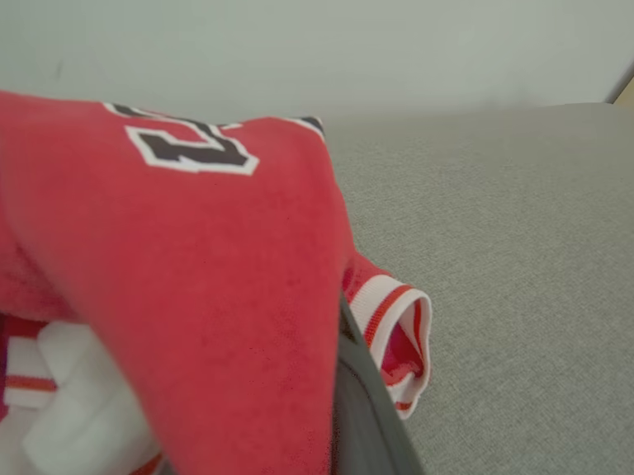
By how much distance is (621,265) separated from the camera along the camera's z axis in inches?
12.01

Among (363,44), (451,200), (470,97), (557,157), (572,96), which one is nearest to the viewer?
(451,200)

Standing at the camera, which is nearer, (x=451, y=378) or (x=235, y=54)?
(x=451, y=378)

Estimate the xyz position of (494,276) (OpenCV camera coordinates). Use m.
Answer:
(0.112, 0.025, 0.258)

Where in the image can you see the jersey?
(185, 256)

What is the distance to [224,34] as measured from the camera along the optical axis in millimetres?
411

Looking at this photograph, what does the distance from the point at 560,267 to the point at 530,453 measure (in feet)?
0.49

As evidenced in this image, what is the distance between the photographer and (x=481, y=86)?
65.9 cm

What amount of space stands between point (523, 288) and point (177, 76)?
37.6cm

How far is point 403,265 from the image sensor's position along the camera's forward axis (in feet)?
0.80

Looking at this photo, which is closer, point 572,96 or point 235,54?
point 235,54

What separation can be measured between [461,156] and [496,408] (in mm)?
239

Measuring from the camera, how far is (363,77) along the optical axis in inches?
21.06

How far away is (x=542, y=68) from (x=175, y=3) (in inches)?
24.48

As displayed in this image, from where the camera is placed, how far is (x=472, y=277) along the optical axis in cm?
25.2

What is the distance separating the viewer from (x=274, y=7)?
0.42 meters

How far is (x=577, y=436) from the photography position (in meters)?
0.19

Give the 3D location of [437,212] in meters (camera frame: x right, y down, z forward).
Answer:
(0.087, -0.018, 0.297)
